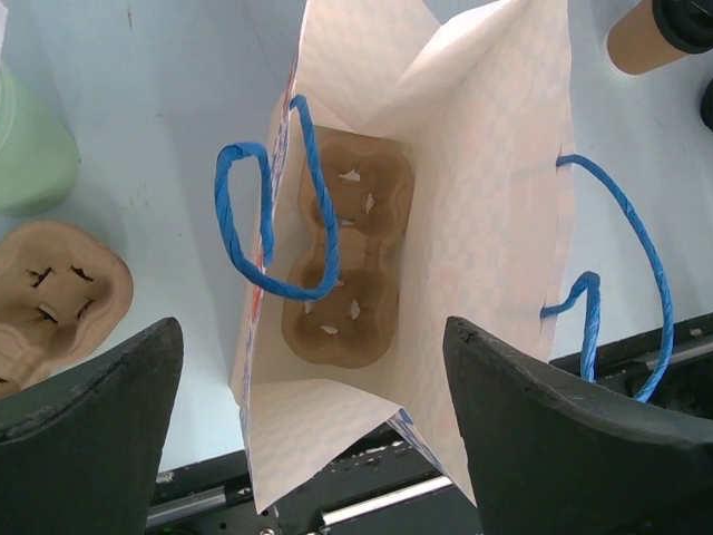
Question: Is the gripper positioned left of the brown cup carrier near (48, 292)? Format: JSON
Answer: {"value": false}

Question: To bring the bag near (451, 89) to the green cup near (11, 175), is the motion to the right or to the left in the image? Format: JSON
Answer: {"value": "left"}

Question: Picture the gripper moving 400 millimetres forward the way it points: would its fingertips end up short of the bag near (451, 89)? Format: JSON
Answer: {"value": false}

